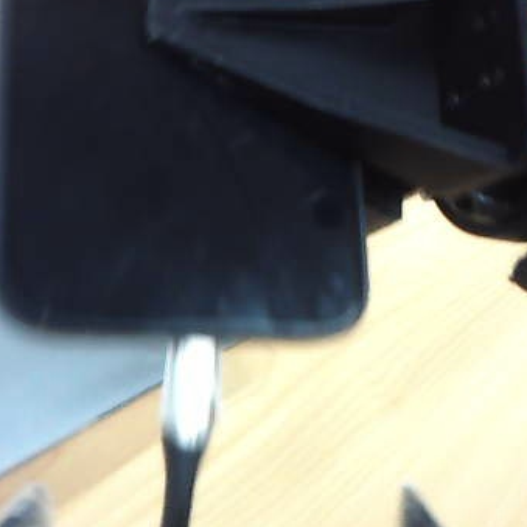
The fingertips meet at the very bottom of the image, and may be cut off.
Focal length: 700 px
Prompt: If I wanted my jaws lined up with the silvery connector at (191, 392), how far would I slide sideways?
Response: Looks like 9 millimetres to the left.

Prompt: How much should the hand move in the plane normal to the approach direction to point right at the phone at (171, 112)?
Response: Move 14 millimetres to the left and 32 millimetres up.

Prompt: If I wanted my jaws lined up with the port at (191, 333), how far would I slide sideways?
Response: Looks like 9 millimetres to the left.

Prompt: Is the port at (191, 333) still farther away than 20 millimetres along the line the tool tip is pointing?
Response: Yes

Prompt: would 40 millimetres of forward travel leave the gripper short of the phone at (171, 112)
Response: Yes

